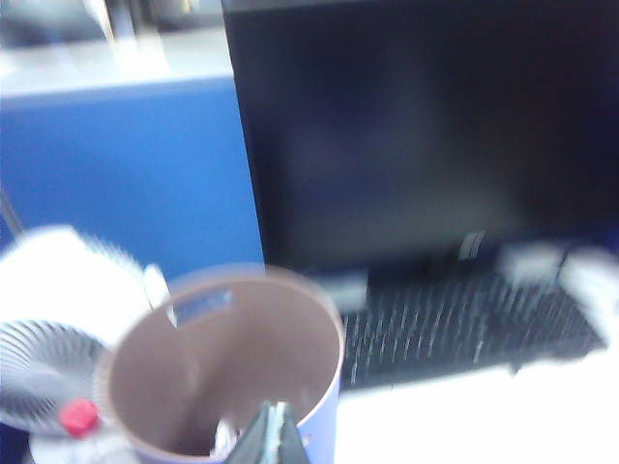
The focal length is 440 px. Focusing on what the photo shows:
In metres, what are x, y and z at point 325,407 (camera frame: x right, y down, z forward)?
(0.006, 0.127, 0.321)

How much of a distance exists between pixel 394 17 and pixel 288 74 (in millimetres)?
118

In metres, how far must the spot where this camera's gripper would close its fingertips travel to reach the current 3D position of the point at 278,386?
0.456

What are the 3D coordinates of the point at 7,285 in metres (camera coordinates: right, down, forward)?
(-0.330, 0.056, 0.469)

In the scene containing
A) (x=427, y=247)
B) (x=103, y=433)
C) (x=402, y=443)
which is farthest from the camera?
(x=427, y=247)

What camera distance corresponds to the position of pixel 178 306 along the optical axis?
1.426 ft

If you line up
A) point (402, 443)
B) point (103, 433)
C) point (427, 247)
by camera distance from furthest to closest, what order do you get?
point (427, 247), point (402, 443), point (103, 433)

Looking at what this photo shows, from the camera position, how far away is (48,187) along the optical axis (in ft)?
2.152

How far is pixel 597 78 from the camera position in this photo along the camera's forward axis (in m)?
0.515

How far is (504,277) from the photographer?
735 mm

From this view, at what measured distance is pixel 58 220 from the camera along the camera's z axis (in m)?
0.690

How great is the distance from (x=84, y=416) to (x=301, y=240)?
0.312m

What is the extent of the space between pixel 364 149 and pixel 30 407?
485mm

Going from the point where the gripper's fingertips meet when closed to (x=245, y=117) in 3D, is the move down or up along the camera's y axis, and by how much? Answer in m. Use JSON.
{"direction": "up", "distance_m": 0.164}

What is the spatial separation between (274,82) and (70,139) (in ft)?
1.129

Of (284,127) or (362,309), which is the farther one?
(362,309)

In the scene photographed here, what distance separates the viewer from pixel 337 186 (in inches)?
21.64

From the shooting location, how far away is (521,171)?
58.3cm

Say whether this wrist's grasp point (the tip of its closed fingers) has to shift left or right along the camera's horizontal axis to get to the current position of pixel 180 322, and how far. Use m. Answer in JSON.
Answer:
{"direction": "left", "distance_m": 0.130}

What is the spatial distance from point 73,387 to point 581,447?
605mm

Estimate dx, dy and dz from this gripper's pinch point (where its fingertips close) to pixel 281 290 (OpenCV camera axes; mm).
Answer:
(-27, 19, 343)

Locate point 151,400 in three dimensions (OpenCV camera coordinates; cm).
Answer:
(-15.8, 15.9, 41.9)

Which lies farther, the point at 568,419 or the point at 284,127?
the point at 568,419

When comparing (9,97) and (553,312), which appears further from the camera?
(553,312)

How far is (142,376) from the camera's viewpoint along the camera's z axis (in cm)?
40.5

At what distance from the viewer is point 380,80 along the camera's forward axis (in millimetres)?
474

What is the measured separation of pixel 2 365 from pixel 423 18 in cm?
57.3
